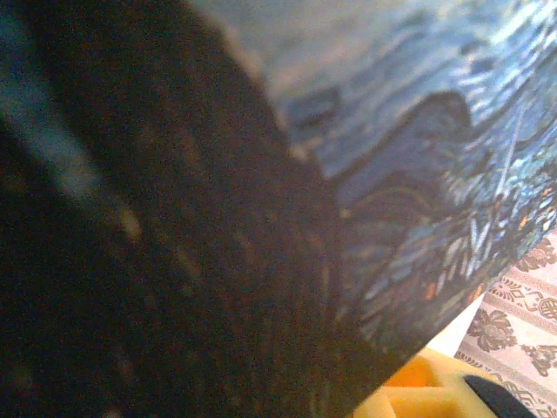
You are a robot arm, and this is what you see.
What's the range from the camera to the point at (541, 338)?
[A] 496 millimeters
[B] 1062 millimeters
A
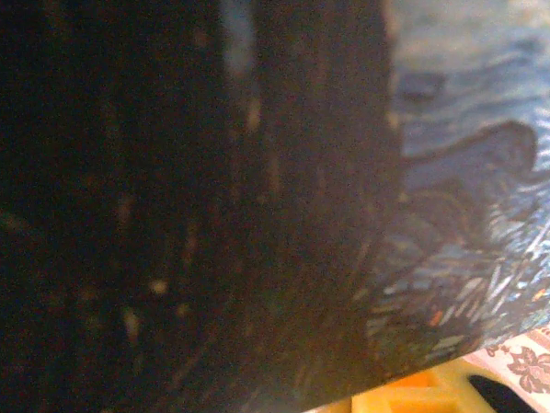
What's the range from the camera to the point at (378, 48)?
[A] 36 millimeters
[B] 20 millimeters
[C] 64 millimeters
A
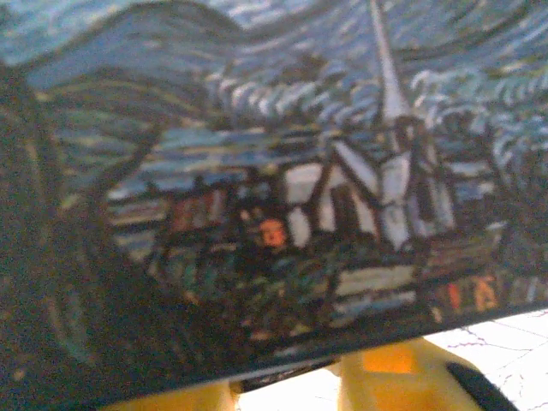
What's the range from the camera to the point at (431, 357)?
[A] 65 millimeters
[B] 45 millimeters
A
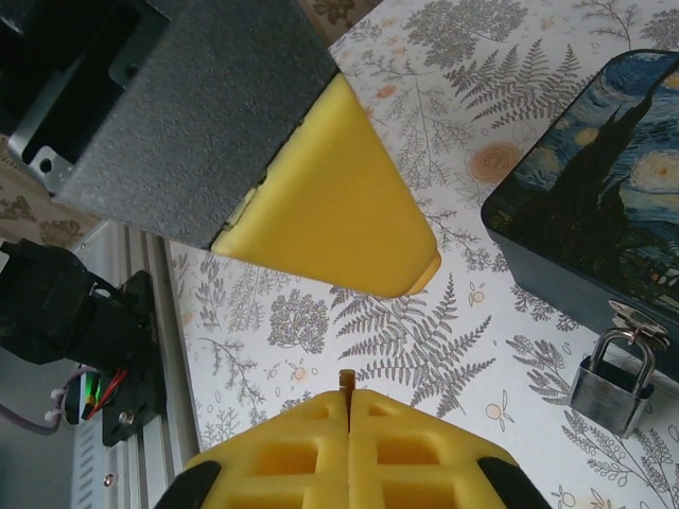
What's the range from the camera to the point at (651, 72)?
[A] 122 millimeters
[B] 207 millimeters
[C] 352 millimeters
B
